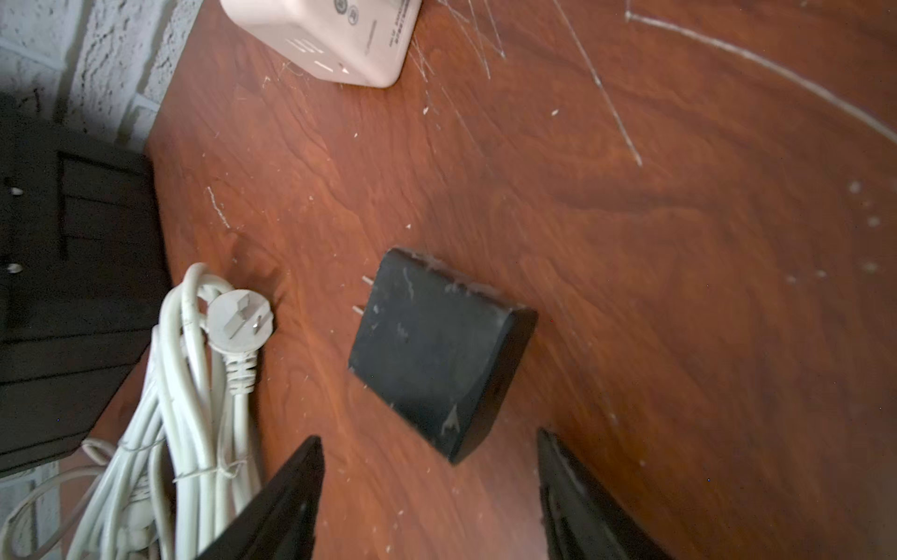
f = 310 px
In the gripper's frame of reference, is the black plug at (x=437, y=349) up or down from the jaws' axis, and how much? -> 2.7cm up
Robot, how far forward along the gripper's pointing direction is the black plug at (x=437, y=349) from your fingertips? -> 1.3cm
